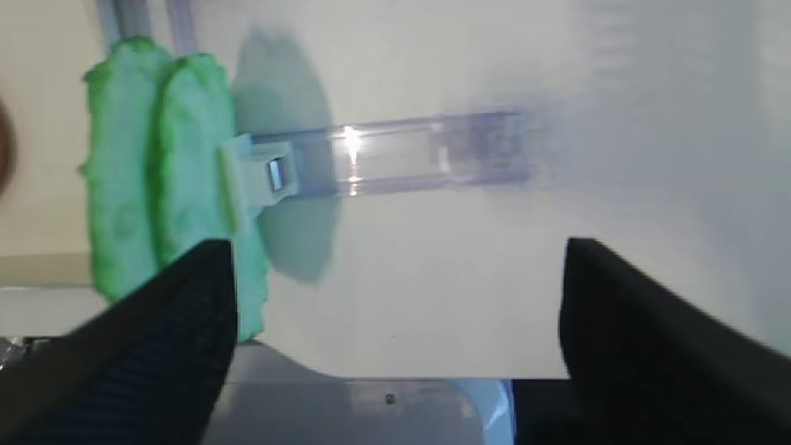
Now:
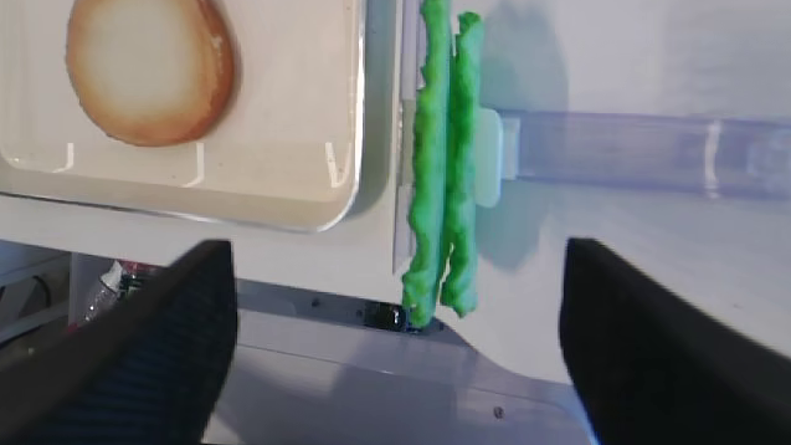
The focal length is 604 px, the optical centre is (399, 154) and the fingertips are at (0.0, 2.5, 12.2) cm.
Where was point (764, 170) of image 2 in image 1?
[505, 157]
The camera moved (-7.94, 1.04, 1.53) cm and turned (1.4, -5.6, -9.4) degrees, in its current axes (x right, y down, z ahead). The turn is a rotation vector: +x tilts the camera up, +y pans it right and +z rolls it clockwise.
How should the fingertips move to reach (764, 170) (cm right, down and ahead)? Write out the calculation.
In image 1: (505, 157)
Lens distortion: small
Without the rotation = (505, 157) rotated by (-1.4, 5.6, 9.4) degrees = (564, 195)
Disparity in x = 564 - 764 = -200 px
Pixels from centre = 564 - 399 = 165 px
Depth = (focal length * move right - pixels from centre * move ahead) / disparity = (604 * (-7.94) - 165 * 1.53) / (-200) = (-4795.76 - 252.45) / (-200) = -5048.21 / (-200) = 25.2 cm
Right of the camera: about 15.0 cm
Down from the camera: about 0.7 cm
Offset = (right, down, depth) - fingertips = (15.0, 0.7, 25.2) - (0.0, 2.5, 12.2) = (15.0, -1.8, 13.0) cm
Would closing now pinch that exact spot? no
